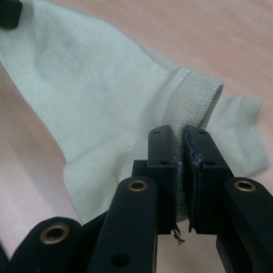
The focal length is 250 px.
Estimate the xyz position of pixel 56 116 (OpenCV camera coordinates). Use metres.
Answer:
(-0.048, -0.012, 0.152)

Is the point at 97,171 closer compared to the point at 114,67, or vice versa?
the point at 97,171

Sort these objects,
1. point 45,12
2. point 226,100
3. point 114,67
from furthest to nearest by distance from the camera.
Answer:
1. point 226,100
2. point 45,12
3. point 114,67

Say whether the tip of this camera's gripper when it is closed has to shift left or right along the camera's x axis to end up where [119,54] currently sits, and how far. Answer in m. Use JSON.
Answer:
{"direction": "left", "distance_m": 0.025}

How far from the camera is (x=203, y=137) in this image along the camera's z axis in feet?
0.295

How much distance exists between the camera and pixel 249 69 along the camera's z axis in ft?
0.860

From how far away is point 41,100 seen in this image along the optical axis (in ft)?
0.543

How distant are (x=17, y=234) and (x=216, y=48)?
0.274 metres

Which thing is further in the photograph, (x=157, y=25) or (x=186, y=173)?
(x=157, y=25)

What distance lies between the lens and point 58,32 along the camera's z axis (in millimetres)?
163

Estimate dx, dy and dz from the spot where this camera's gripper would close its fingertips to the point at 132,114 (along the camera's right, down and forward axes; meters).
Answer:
(-0.018, -0.017, 0.004)

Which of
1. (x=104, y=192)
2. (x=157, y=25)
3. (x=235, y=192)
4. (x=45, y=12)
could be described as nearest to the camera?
(x=235, y=192)

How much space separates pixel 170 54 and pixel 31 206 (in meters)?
0.212

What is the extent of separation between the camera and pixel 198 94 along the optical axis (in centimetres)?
9.8

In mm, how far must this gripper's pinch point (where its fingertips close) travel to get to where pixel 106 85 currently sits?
52

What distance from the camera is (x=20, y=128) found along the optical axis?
25.3 centimetres

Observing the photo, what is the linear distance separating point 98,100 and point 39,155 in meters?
0.126

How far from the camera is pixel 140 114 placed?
11.3 cm

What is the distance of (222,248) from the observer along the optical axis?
74 mm

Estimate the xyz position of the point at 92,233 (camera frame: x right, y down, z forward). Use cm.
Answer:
(-1.1, 2.5, 6.5)

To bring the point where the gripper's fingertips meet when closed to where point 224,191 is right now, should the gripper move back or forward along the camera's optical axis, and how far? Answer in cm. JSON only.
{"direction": "back", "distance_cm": 4.1}

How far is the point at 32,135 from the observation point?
0.809 feet

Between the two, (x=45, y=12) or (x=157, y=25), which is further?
(x=157, y=25)

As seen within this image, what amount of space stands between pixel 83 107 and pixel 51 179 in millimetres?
105

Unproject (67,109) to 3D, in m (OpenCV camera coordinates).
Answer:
(-0.040, -0.016, 0.148)

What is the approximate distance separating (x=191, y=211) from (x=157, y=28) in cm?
28.4

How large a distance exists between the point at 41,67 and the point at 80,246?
143 mm
